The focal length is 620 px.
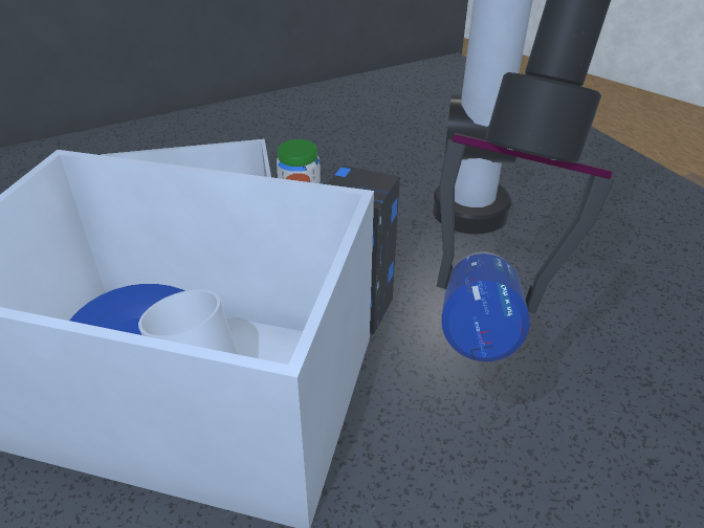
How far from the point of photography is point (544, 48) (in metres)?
0.468

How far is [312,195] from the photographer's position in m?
0.653

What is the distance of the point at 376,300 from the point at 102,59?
790 millimetres

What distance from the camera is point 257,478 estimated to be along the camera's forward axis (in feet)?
1.800

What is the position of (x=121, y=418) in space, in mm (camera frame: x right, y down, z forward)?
(-206, 138, 544)

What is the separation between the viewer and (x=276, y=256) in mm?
719

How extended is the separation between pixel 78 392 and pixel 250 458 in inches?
6.43

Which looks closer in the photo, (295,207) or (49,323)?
(49,323)

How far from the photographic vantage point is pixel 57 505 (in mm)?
601

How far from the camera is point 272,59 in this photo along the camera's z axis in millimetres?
1334

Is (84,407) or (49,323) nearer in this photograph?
(49,323)

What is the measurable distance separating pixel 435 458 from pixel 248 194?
0.344 metres

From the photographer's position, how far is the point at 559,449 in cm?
65.8

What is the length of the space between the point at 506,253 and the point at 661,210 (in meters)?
0.291

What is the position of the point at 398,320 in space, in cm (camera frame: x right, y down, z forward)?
(6.1, 7.3, 80.9)

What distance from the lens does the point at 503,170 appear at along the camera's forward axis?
3.631ft

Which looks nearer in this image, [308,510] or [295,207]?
[308,510]
